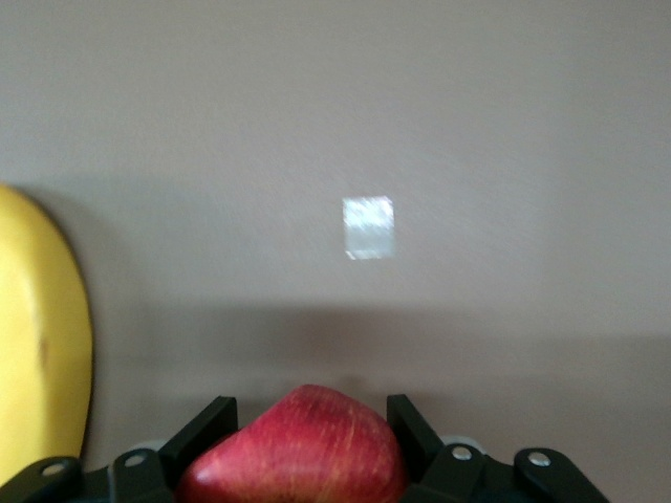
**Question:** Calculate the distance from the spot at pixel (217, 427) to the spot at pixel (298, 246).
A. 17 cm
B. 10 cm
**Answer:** B

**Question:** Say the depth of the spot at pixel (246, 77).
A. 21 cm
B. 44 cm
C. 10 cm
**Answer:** A

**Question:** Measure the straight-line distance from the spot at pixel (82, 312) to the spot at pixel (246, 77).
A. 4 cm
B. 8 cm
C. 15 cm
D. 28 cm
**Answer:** C

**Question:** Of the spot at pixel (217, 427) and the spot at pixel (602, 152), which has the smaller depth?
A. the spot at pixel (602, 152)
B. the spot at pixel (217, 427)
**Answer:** B

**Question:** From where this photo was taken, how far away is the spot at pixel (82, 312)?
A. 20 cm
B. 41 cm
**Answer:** A

